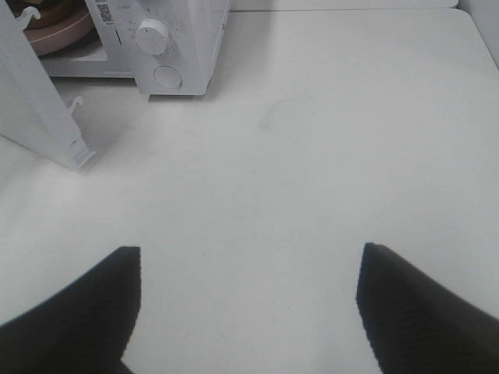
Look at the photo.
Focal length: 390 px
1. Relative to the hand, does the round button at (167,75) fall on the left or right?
left
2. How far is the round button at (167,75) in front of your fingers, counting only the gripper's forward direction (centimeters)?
42.0 centimeters
